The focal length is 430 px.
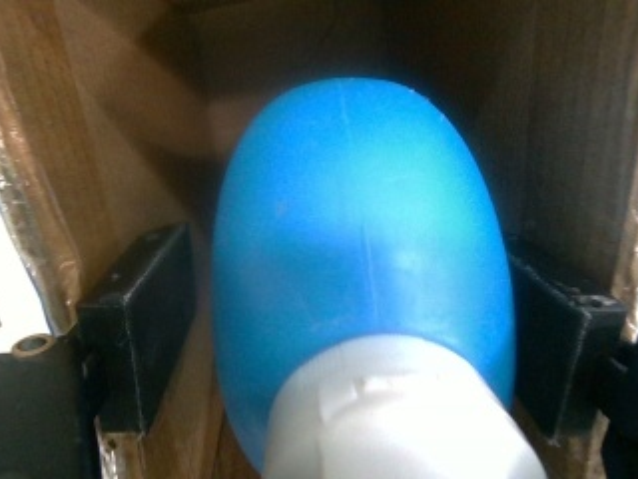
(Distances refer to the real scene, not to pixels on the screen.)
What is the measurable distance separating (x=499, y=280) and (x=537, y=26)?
0.053 m

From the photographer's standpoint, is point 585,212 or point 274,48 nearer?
point 585,212

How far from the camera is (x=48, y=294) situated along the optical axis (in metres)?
0.061

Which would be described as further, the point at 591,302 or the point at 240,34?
the point at 240,34

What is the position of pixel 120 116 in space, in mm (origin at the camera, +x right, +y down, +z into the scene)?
(-49, -30, 103)

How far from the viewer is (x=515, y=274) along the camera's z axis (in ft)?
0.267

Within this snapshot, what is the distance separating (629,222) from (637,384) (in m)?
0.025

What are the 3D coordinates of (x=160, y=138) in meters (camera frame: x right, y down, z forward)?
(-0.049, -0.031, 0.131)

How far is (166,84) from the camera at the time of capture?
14.5 centimetres

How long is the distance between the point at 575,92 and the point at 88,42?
9.7 cm

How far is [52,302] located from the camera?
6.1cm

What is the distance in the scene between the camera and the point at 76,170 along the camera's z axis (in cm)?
7.9

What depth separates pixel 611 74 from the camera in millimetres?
72

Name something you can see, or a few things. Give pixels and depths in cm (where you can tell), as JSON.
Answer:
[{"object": "blue bottle", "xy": [361, 230], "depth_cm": 6.8}, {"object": "white cap", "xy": [397, 410]}]

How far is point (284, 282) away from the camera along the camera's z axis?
0.223 feet

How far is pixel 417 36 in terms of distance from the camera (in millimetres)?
168

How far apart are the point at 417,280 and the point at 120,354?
47mm
